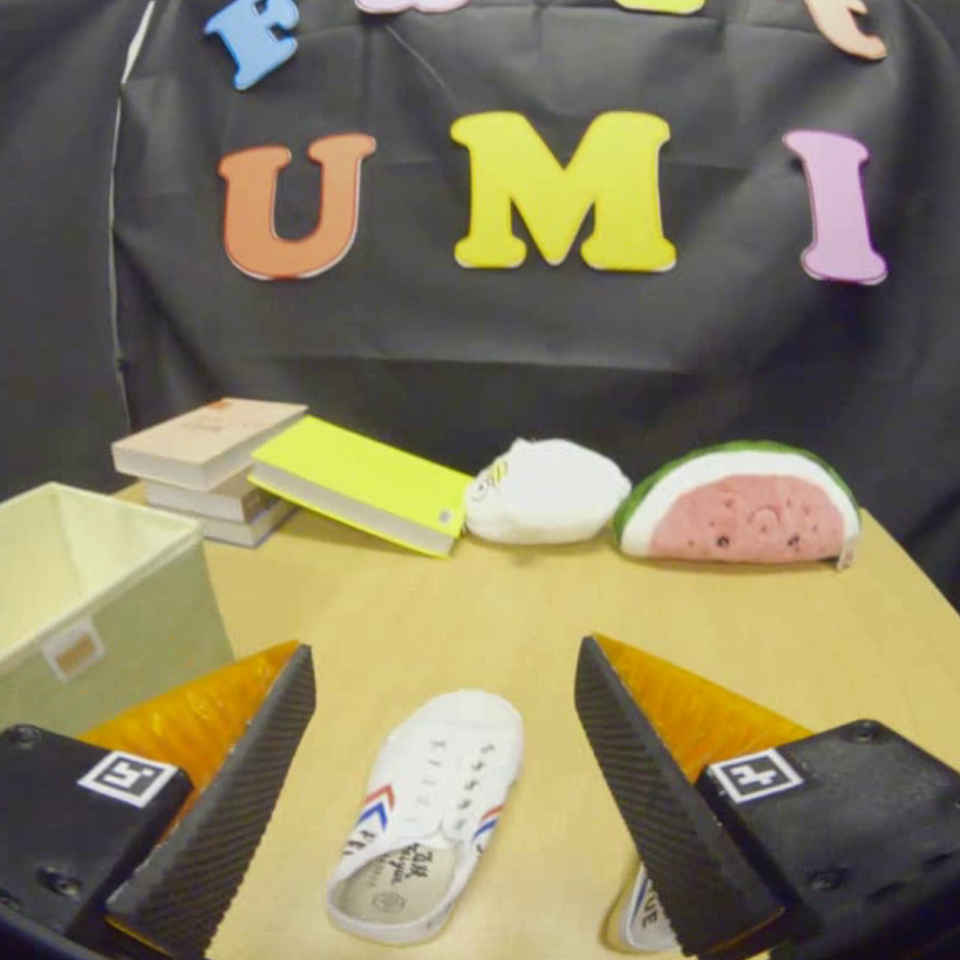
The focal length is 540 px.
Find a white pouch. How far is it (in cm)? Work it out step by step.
Pixel: (546, 489)
Edges: (465, 490), (627, 496)
Apparent span = √((627 - 465)² + (496 - 490)²) = 162 px
Real span ≈ 19.4 cm
Distance from the camera = focal length × real span / apparent span = 540 × 19.4 / 162 = 64.7 cm
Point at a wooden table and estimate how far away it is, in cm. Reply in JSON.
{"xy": [831, 647], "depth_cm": 34.9}
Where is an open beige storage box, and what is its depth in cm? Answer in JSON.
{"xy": [33, 614], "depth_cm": 34.1}
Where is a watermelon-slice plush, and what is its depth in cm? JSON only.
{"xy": [741, 504], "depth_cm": 51.9}
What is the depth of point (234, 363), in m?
0.993
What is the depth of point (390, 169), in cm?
83.7
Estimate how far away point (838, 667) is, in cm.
31.9
